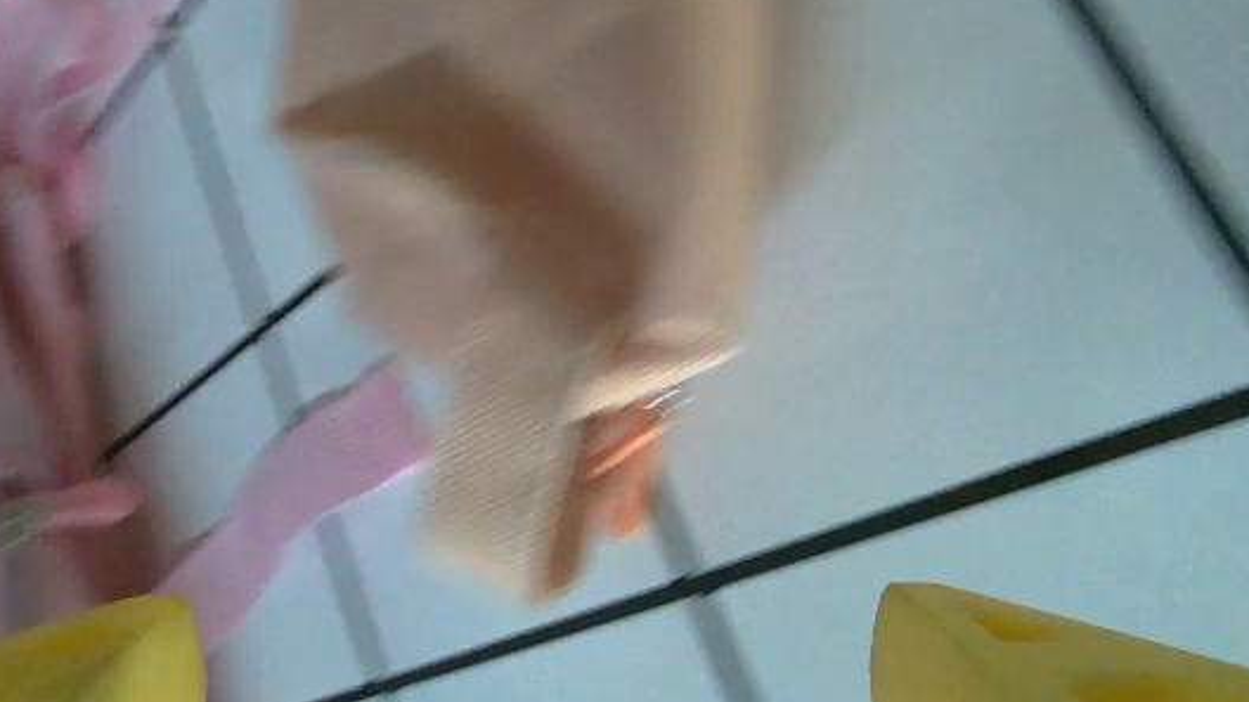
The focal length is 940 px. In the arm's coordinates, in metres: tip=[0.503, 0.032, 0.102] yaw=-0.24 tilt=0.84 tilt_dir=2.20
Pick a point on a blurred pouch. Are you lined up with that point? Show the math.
Blurred pouch: pixel (559, 145)
Spot straight below the gripper: (854, 510)
Gap right in the image ≈ -0.032 m
Gap up in the image ≈ 0.061 m
Image right, in the arm's axes = (cos(yaw), sin(yaw)) = (cos(-0.24), sin(-0.24)) = (0.971, -0.238)
Image up, in the arm's axes = (-sin(yaw), cos(yaw)) = (0.238, 0.971)
Move = gap right × image right + gap up × image up = -0.032 × (0.971, -0.238) + 0.061 × (0.238, 0.971) = (-0.017, 0.067) m
Target = tip + move = (0.503, 0.032) + (-0.017, 0.067) = (0.486, 0.099) m
Length of the move = √((-0.017)² + 0.067²) = 0.069 m
Lined up (within 0.02 m)? 0.069 ≥ 0.02, so no
